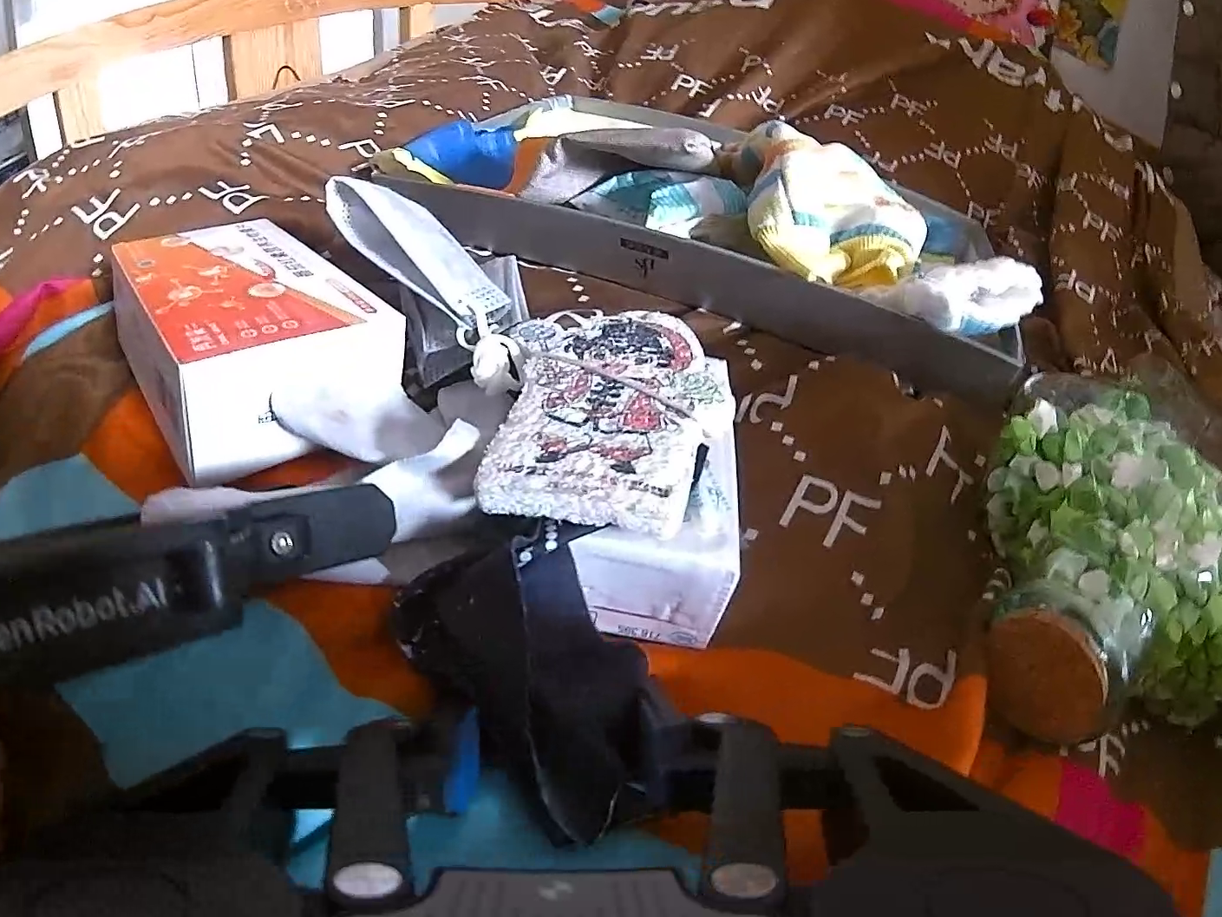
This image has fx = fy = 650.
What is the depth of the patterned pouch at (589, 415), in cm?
18.2
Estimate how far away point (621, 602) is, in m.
0.17
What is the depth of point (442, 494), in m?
0.17
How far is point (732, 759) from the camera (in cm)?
8.3
